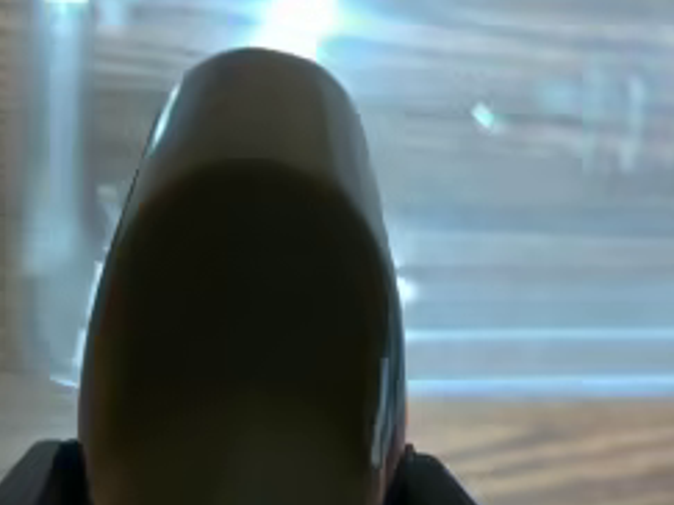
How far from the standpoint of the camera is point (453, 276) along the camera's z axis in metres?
0.358

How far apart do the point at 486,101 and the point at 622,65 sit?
0.180 ft

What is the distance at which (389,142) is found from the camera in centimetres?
33.9

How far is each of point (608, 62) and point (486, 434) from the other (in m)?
0.153

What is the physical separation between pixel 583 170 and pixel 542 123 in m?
0.026

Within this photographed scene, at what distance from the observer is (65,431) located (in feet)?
1.112

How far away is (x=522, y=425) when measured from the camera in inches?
14.95

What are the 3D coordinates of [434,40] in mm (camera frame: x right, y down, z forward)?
(35, -79, 334)

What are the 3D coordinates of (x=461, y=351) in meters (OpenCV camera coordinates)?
(0.047, 0.038, 0.366)

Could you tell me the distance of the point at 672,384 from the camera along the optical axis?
38.9 centimetres

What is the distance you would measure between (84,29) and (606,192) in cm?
20.8

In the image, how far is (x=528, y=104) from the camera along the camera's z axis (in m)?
0.347

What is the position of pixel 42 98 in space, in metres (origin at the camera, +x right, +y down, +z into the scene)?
(-0.105, -0.055, 0.308)

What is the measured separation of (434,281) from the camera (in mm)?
356

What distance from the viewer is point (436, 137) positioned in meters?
0.343

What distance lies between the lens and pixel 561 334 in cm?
37.3

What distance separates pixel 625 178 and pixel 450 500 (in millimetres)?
301
